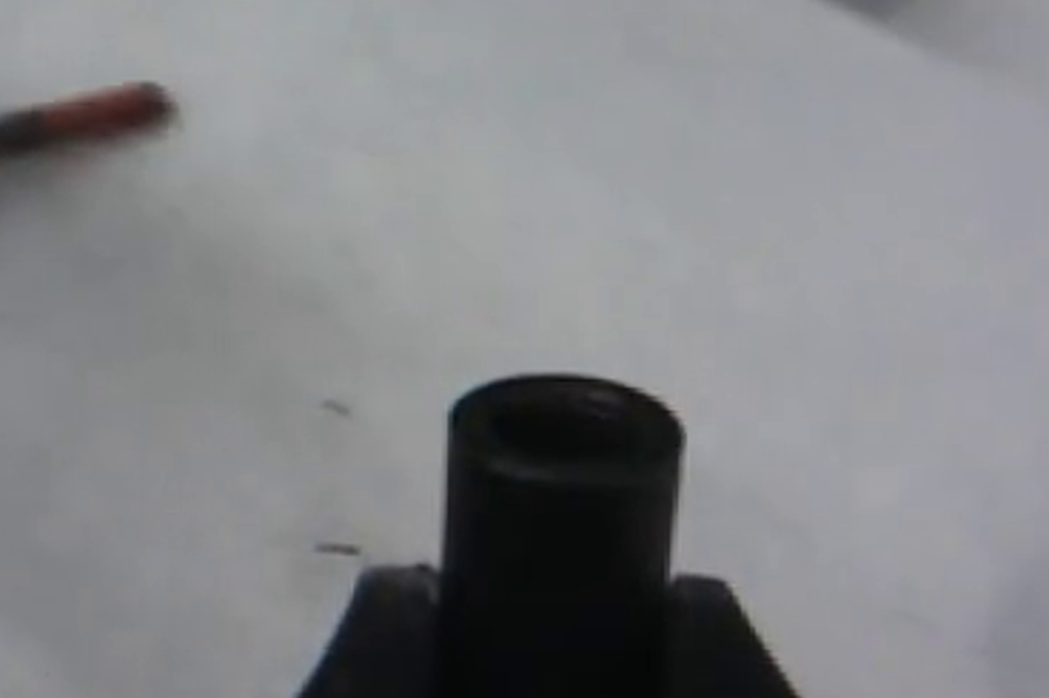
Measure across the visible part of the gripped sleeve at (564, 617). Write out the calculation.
True span ≈ 1.8 cm
Edges: (438, 609), (663, 625)
Span in the image = √((663 − 438)² + (625 − 609)²) = 226 px
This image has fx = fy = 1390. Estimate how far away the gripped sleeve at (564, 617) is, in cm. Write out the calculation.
Depth = focal length × true span / span in the image = 1390 × 1.8 / 226 = 11.1 cm
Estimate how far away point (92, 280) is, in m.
0.32
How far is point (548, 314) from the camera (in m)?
0.30
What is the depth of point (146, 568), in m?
0.29
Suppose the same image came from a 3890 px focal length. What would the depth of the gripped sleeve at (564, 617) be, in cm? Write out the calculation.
Depth = focal length × true span / span in the image = 3890 × 1.8 / 226 = 31.0 cm
